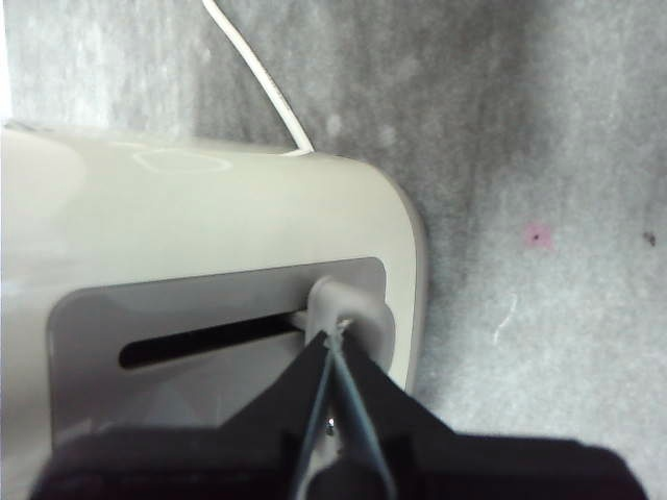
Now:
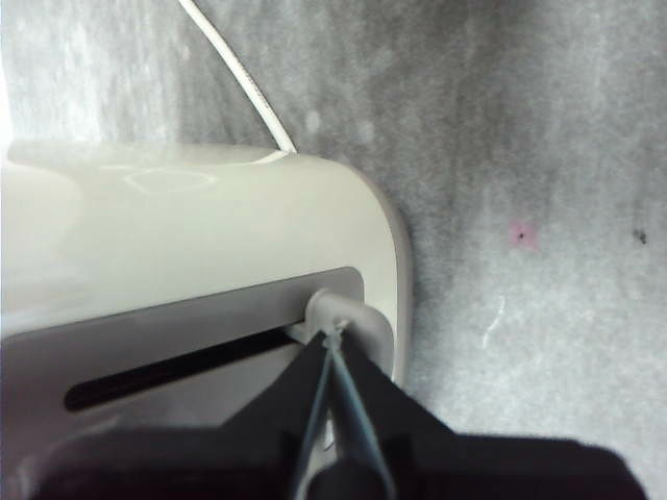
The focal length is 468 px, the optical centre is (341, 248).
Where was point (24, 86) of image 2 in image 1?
[30, 83]
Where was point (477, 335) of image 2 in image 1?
[488, 332]
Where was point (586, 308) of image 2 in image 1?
[596, 306]
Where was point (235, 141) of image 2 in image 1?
[252, 140]
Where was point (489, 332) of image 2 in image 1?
[500, 329]
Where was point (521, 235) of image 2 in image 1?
[536, 237]
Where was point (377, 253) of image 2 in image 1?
[400, 247]
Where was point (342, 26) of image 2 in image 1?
[369, 36]
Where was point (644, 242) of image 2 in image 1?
[653, 244]
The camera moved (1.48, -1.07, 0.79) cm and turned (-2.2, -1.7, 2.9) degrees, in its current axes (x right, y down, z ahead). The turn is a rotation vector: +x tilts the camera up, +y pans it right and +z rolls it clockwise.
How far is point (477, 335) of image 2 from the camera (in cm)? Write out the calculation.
Match in image 1: (488, 332)
Lens distortion: small
With the camera's turn undone = (488, 332) rotated by (2.2, 1.7, -2.9) degrees = (506, 306)
Shift in x = 506 - 477 = 29 px
Pixels from centre = 506 - 341 = 165 px
Depth = (focal length · move right - pixels from centre · move ahead) / shift = (468 · 1.48 - 165 · 0.79) / 29 = (692.64 - 130.35) / 29 = 562.29 / 29 = 19.4 cm
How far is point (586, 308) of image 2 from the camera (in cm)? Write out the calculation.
Match in image 1: (596, 306)
Lens distortion: small
With the camera's turn undone = (596, 306) rotated by (2.2, 1.7, -2.9) degrees = (616, 275)
Shift in y = 275 - 308 = -33 px
Pixels from centre = 275 - 248 = 27 px
Depth = (focal length · move down - pixels from centre · move ahead) / shift = (468 · (-1.07) - 27 · 0.79) / (-33) = (-500.76 - 21.33) / (-33) = -522.09 / (-33) = 15.8 cm
